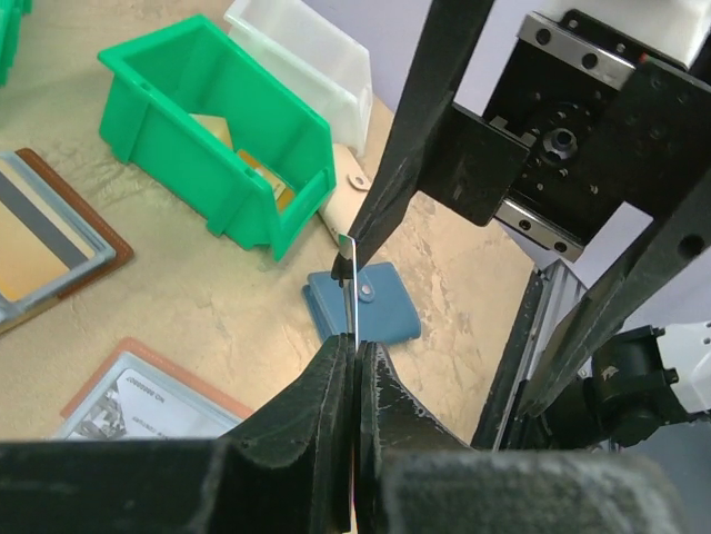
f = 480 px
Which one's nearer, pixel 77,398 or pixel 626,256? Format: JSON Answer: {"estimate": "pixel 626,256"}
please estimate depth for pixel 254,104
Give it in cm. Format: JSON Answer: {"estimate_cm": 43.2}
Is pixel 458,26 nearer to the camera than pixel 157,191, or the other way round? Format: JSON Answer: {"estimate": "pixel 458,26"}
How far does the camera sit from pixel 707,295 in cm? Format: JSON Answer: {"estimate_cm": 63.1}
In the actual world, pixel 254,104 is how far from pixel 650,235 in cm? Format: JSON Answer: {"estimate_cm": 35.7}
